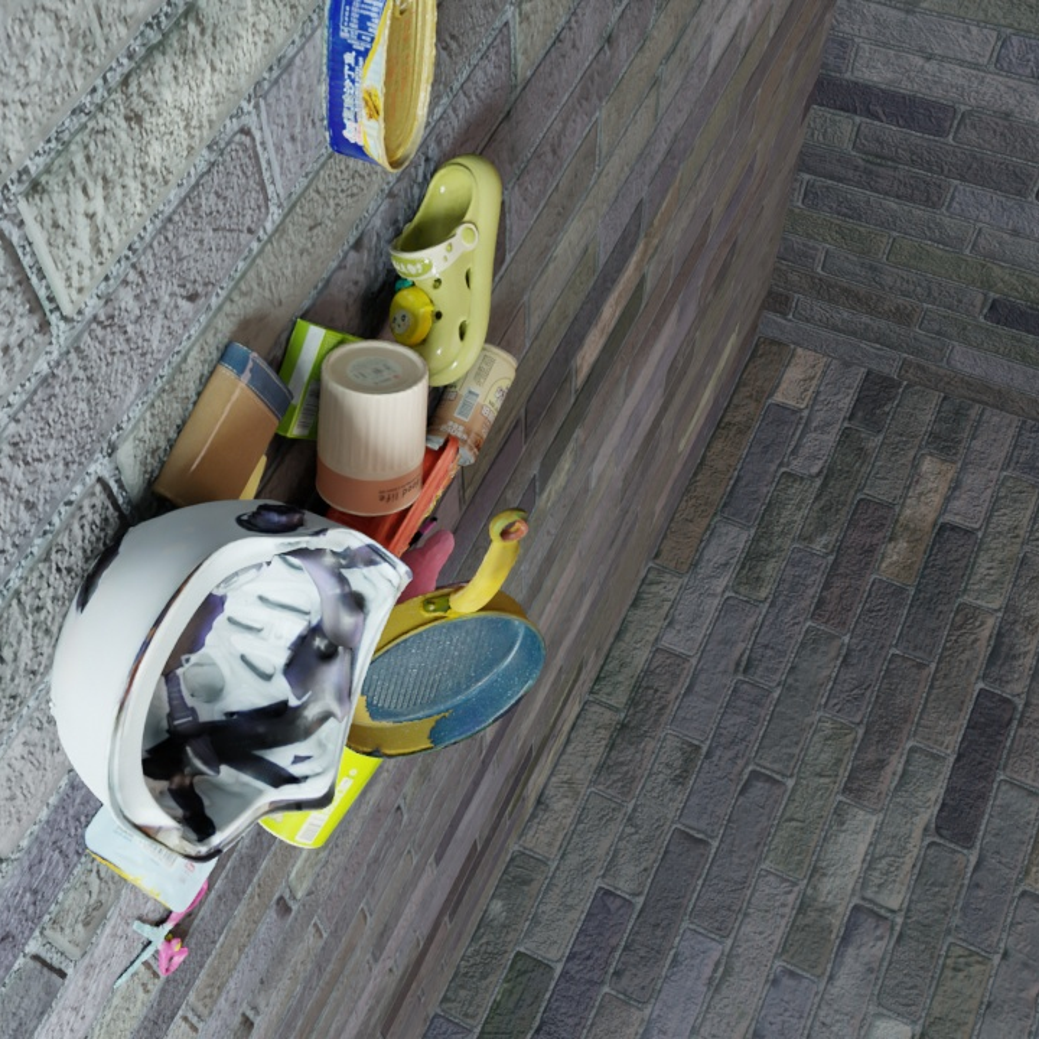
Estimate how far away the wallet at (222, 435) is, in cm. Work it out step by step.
Edge pixels: (255, 352), (178, 507)
True size parallel to the image plane ≈ 11.7 cm
Apparent size = √((255 − 178)² + (507 − 352)²) = 173 px
Focal length ≈ 1320 px
Depth = focal length × true size / apparent size = 1320 × 11.7 / 173 = 89.3 cm
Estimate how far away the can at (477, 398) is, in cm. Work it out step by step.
Edge pixels: (513, 356), (459, 464)
True size parallel to the image plane ≈ 12.2 cm
Apparent size = √((513 − 459)² + (464 − 356)²) = 121 px
Depth = focal length × true size / apparent size = 1320 × 12.2 / 121 = 133.1 cm
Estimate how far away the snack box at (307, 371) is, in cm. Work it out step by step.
Edge pixels: (329, 328), (278, 433)
True size parallel to the image plane ≈ 9.1 cm
Apparent size = √((329 − 278)² + (433 − 328)²) = 117 px
Depth = focal length × true size / apparent size = 1320 × 9.1 / 117 = 102.7 cm
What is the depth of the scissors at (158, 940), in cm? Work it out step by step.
Edge pixels: (208, 878), (114, 988)
True size parallel to the image plane ≈ 12.7 cm
Apparent size = √((208 − 114)² + (988 − 878)²) = 145 px
Depth = focal length × true size / apparent size = 1320 × 12.7 / 145 = 115.6 cm
